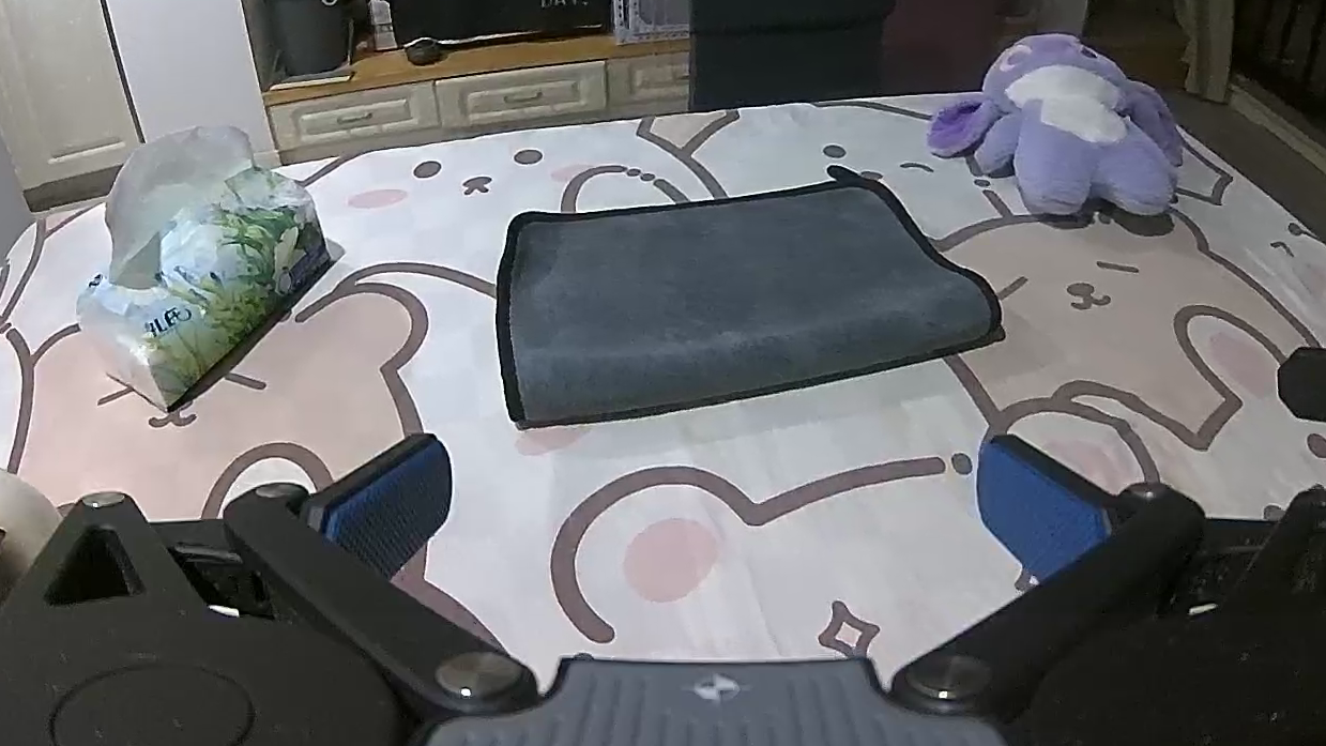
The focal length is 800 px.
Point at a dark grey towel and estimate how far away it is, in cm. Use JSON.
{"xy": [665, 307], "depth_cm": 49.6}
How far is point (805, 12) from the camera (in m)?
1.347
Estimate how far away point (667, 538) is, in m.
0.373
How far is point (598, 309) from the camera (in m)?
0.491
